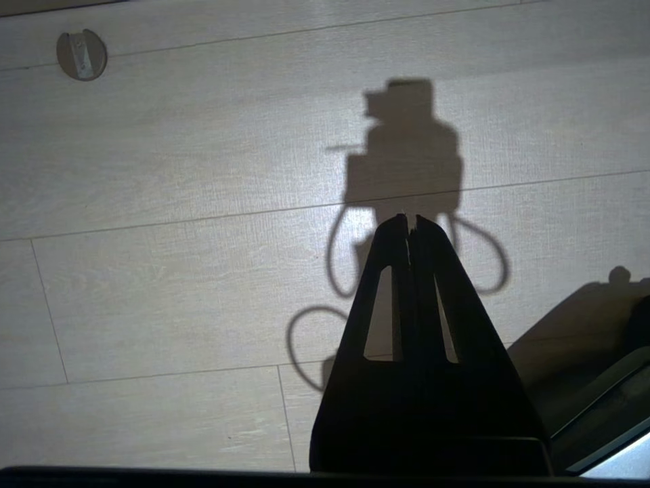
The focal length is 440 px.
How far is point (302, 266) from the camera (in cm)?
54.5
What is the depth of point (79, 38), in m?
0.50
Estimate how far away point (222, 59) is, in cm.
50.1
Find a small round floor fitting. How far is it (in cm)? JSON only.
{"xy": [80, 53], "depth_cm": 50.3}
